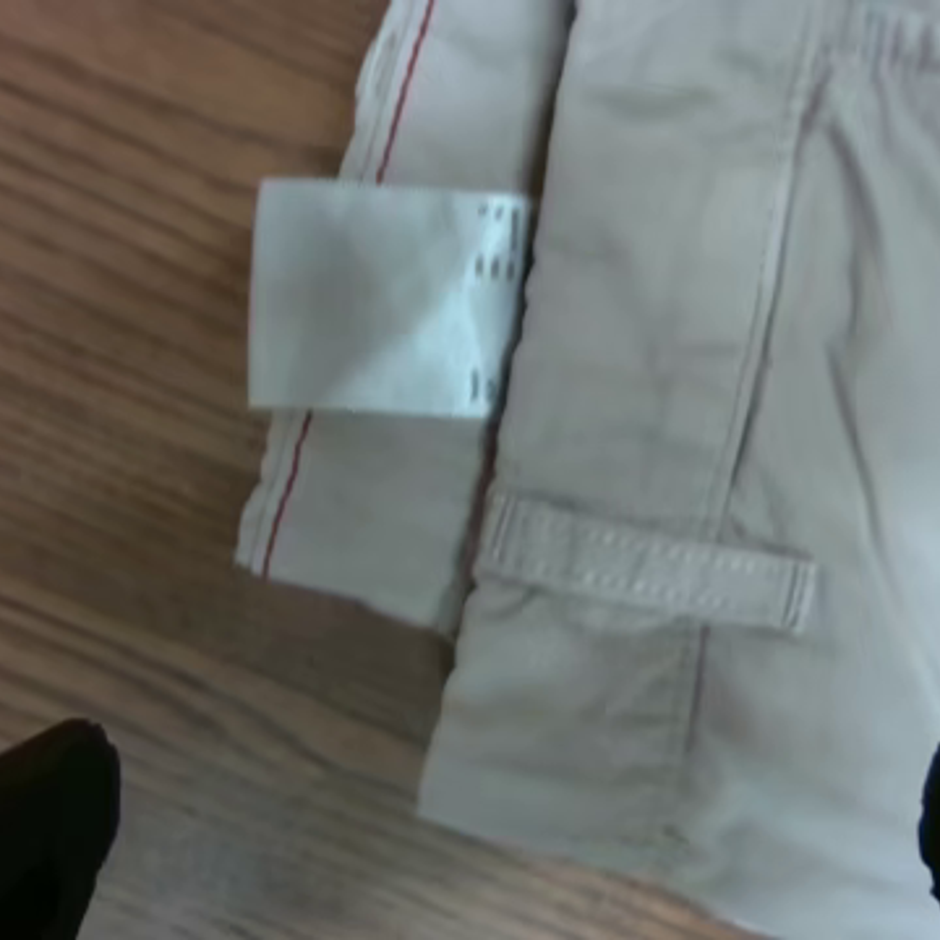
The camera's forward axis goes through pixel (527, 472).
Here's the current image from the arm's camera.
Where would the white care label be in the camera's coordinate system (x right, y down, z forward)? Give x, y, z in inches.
(-1.1, -1.7, 6.9)
